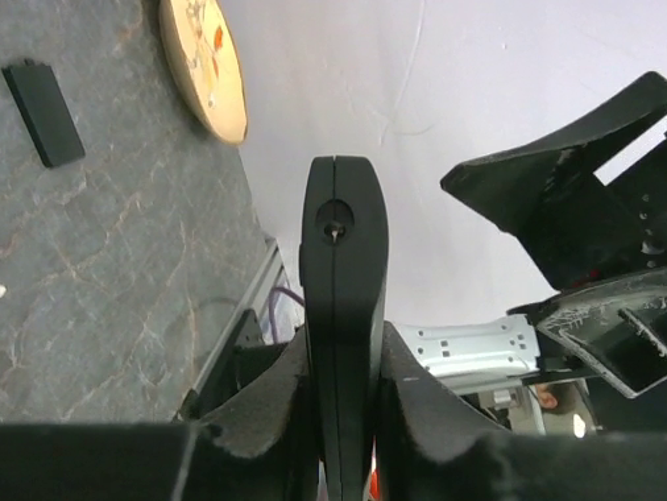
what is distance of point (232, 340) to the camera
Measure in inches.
20.5 in.
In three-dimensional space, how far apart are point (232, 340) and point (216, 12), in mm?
392 mm.
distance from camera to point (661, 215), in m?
0.232 m.
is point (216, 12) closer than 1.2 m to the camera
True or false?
True.
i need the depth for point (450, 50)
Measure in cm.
67.2 cm.
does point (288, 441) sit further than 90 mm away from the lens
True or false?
False.
